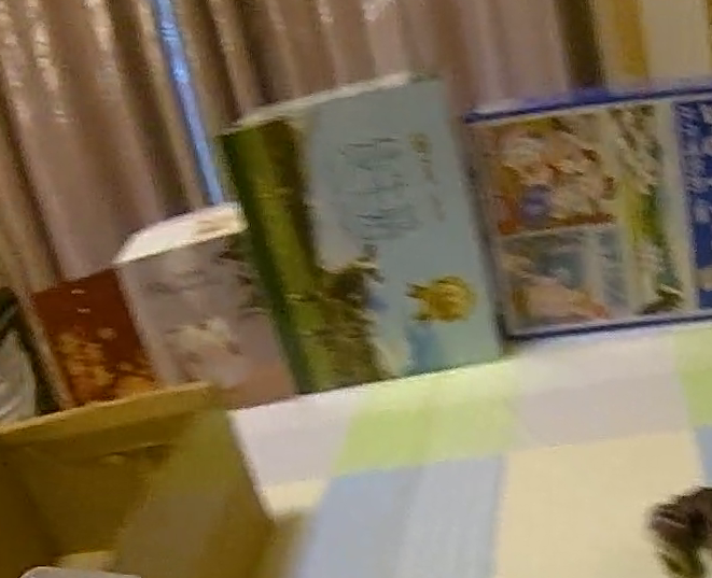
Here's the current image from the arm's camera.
| the spot at (641, 180) camera distance | 0.70m. |
| the spot at (435, 8) camera depth | 1.55m. |
| larger camera distance the spot at (347, 503) or the spot at (106, 236) | The spot at (106, 236). |
| camera depth of the spot at (337, 147) | 0.70m. |
| viewer distance to the spot at (567, 167) | 0.71m. |
